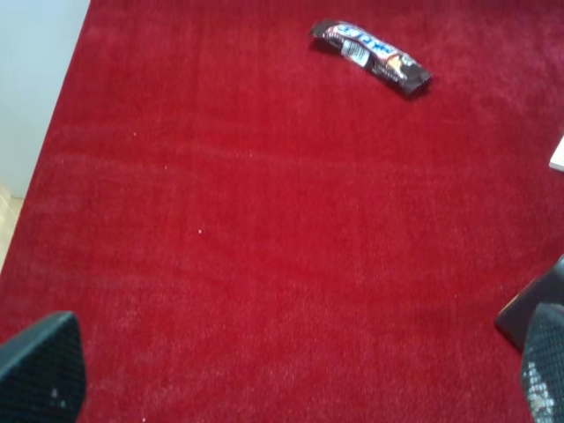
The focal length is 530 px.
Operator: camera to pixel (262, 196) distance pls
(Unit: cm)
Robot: ~41.9 centimetres
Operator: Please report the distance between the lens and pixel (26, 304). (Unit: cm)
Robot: ~36.1 centimetres
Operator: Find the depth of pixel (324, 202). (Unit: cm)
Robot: ~42.0 centimetres
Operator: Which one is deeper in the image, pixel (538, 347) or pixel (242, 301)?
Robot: Pixel (242, 301)
